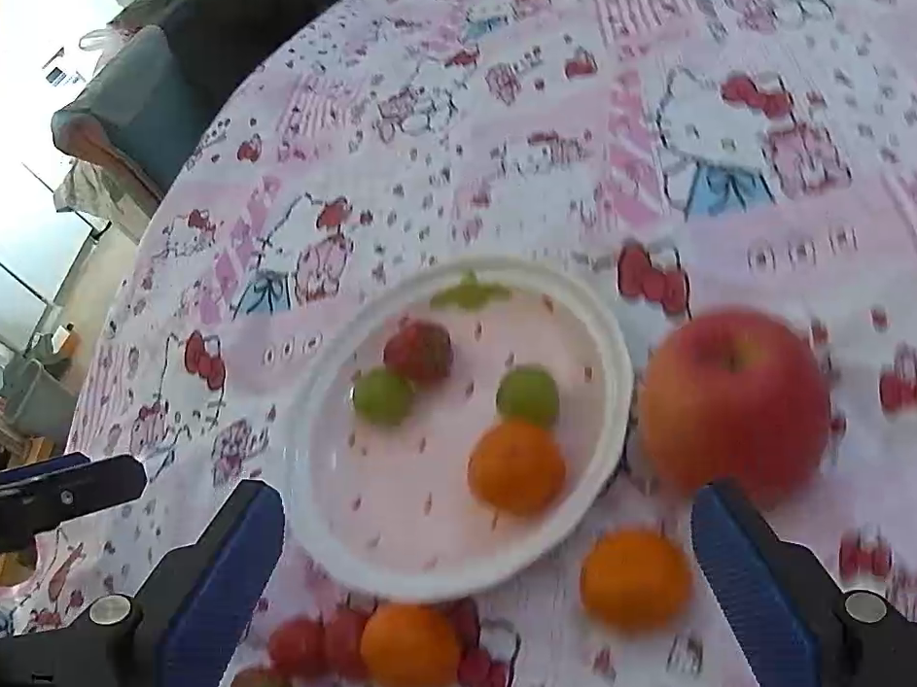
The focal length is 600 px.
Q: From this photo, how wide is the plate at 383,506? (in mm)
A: 194 mm
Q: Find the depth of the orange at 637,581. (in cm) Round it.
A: 20 cm
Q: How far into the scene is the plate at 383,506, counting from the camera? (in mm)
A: 308 mm
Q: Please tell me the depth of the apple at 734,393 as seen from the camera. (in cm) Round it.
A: 20 cm
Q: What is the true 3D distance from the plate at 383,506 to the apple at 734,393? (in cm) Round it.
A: 19 cm
